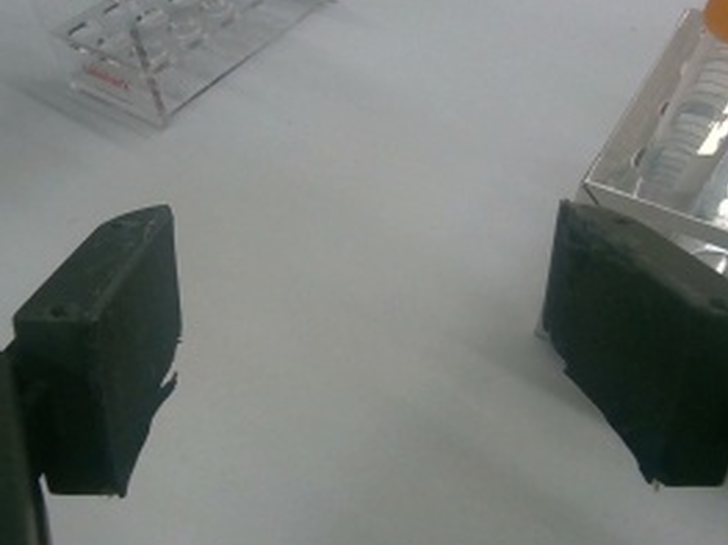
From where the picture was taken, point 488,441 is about 19.4 cm away.
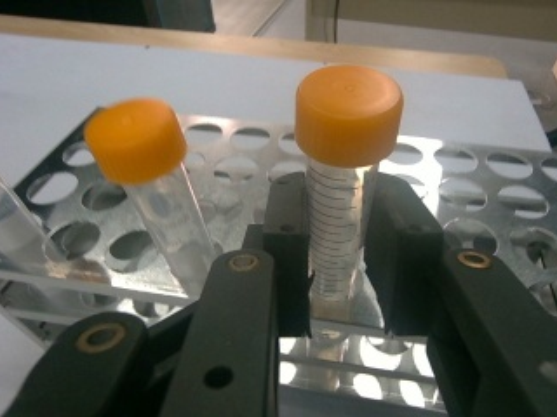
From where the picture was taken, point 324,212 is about 8.3 cm away.
